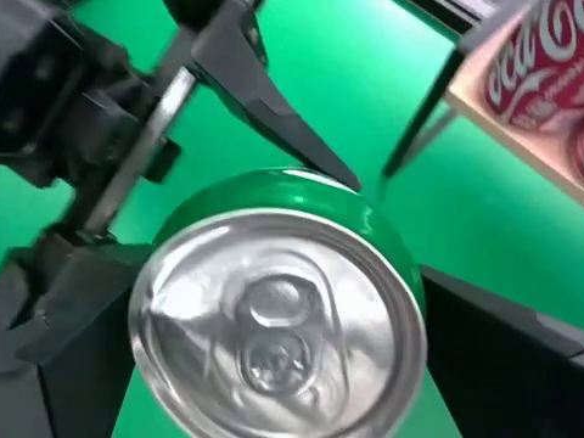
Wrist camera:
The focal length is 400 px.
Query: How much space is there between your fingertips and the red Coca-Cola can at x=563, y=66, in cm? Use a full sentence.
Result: The straight-line distance between the gripper tips and the red Coca-Cola can at x=563, y=66 is 20.0 centimetres.
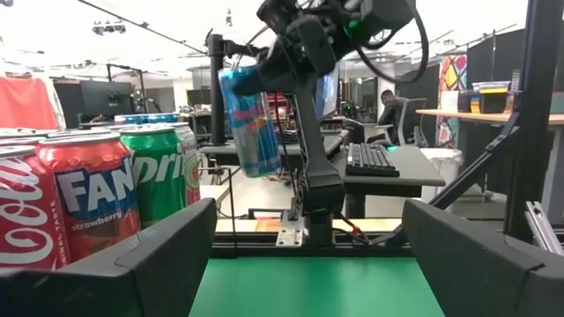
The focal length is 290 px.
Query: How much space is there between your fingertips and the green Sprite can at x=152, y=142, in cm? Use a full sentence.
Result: The straight-line distance between the gripper tips and the green Sprite can at x=152, y=142 is 21.8 centimetres.
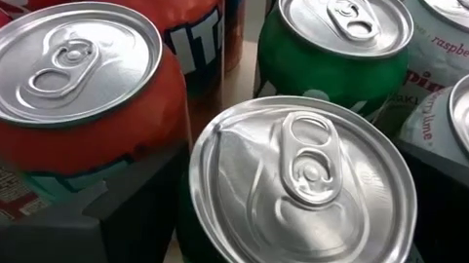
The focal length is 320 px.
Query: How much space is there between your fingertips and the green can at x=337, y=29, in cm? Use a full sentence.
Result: The straight-line distance between the gripper tips and the green can at x=337, y=29 is 4.9 centimetres.
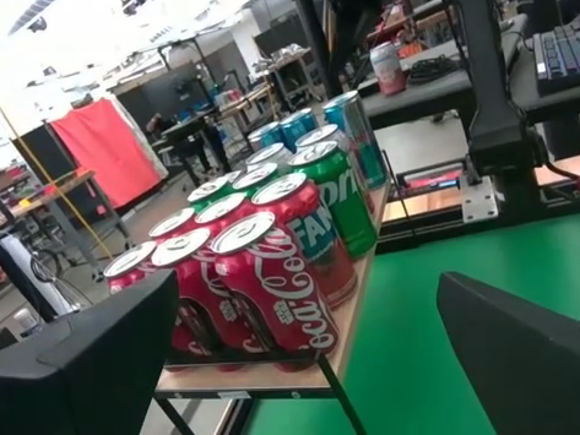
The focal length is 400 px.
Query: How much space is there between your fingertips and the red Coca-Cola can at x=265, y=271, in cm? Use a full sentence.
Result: The straight-line distance between the gripper tips and the red Coca-Cola can at x=265, y=271 is 17.1 centimetres.
